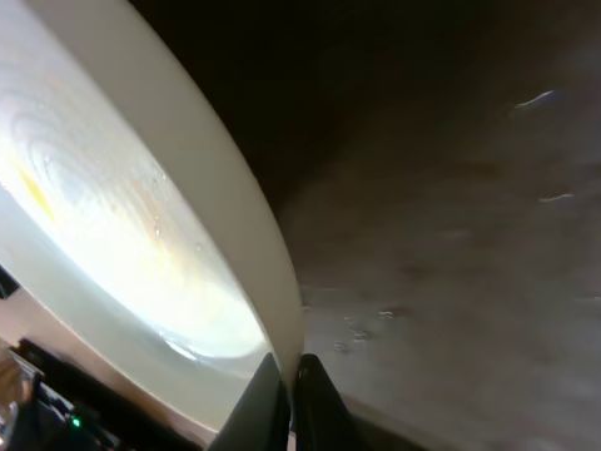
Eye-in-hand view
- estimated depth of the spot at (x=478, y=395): 13.8 cm
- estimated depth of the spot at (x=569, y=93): 8.1 cm
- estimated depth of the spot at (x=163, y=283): 15.0 cm
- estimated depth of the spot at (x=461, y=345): 13.1 cm
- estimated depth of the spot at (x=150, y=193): 12.1 cm
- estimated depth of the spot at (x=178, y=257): 13.6 cm
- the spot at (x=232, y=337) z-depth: 14.3 cm
